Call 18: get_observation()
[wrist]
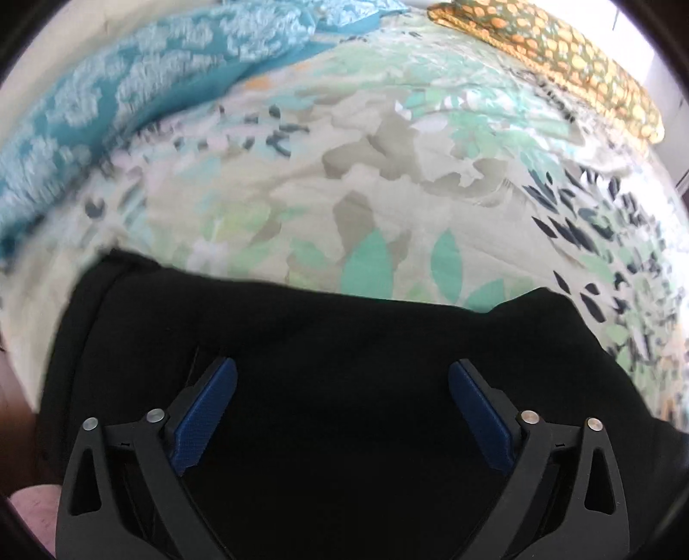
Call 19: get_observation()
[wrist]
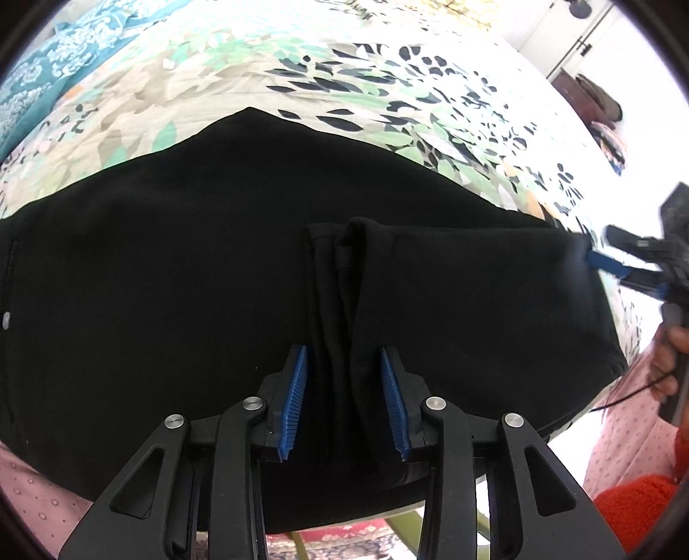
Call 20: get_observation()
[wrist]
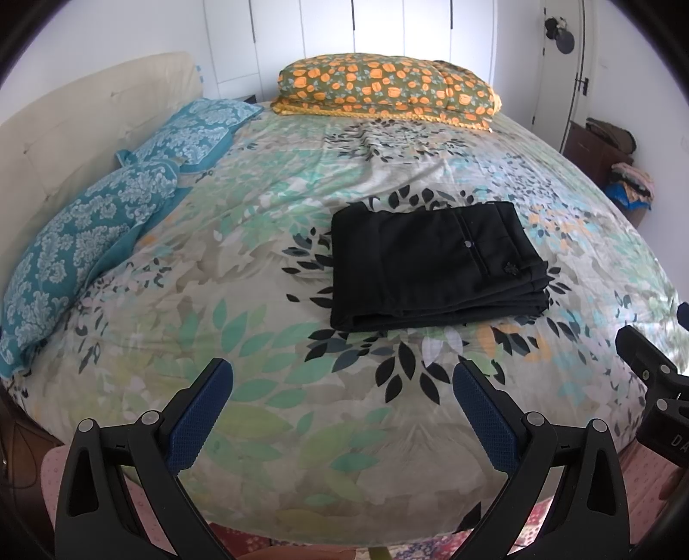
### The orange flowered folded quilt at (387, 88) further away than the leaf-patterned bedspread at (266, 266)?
Yes

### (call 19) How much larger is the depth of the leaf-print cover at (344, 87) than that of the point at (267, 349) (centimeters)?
The leaf-print cover at (344, 87) is farther by 11.8 cm.

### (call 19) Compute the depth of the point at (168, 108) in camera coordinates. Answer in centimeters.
The point at (168, 108) sits about 17.4 cm away.

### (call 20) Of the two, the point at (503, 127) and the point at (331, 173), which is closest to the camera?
The point at (331, 173) is in front.

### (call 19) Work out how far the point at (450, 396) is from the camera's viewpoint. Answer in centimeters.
The point at (450, 396) sits about 12.3 cm away.

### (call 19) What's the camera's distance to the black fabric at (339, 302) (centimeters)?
It's roughly 12.3 cm from the lens.

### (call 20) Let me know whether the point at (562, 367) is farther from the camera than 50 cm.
No

